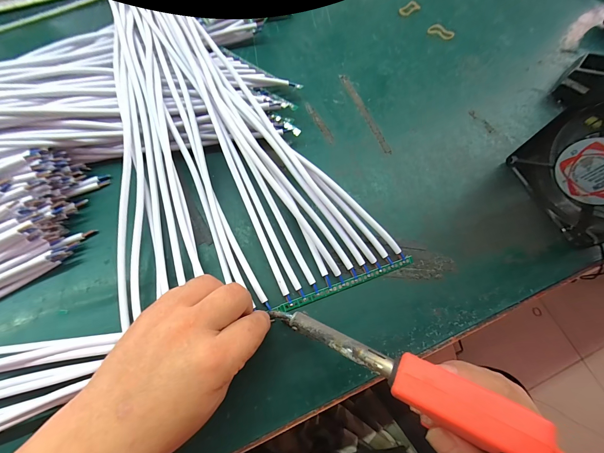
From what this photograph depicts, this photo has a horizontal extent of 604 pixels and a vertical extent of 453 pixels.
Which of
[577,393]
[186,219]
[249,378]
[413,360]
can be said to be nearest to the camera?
[413,360]

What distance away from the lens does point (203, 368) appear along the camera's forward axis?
15.3 centimetres

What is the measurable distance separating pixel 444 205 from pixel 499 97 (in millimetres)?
202

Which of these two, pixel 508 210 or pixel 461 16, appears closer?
pixel 508 210

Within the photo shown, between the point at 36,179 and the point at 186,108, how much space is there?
150mm

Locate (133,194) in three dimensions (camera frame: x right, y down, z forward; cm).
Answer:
(-15.8, -3.0, 25.2)

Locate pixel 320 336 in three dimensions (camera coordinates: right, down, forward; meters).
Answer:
(0.014, 0.081, 0.199)

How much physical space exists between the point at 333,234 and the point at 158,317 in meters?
0.160

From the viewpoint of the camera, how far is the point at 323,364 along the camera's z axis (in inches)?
9.00

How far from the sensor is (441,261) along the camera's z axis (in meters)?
0.268

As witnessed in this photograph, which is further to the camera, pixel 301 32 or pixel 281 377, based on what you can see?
pixel 301 32

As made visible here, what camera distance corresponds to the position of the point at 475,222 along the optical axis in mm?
287

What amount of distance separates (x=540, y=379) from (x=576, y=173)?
1.170m

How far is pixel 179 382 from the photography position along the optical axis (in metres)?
0.148

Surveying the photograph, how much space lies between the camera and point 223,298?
0.596ft

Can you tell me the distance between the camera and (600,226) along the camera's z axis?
0.261 metres

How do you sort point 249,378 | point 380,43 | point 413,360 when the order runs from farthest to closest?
point 380,43, point 249,378, point 413,360

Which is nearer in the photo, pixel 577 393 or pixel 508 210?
pixel 508 210

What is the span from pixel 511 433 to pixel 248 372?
0.574ft

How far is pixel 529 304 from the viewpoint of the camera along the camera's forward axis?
1031 millimetres

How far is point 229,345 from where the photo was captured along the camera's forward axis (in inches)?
6.53

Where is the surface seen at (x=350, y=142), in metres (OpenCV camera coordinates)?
(0.058, -0.100, 0.320)

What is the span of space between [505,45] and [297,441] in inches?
24.61
